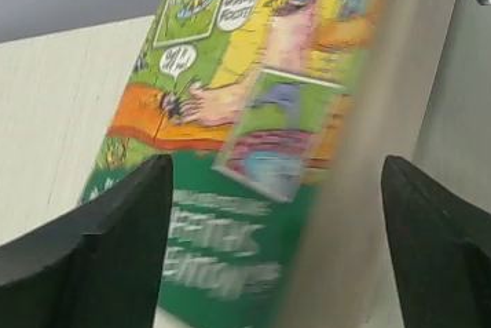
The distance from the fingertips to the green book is 6.7 cm.
